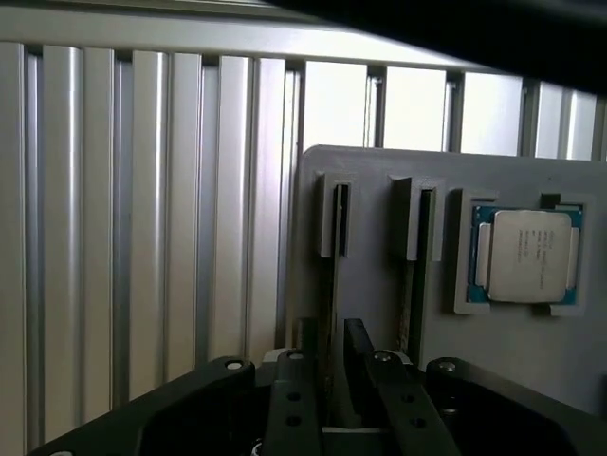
### Camera distance of the grey parts holder near 399,279?
[a] 9.4 centimeters [b] 18.1 centimeters
b

### Would the square processor near 524,256 make it through a 2 centimeters-wide passage?
[a] Yes [b] No
b

### I'd like the distance from the camera to the square processor near 524,256.
[a] 11.0 centimeters [b] 17.0 centimeters
b

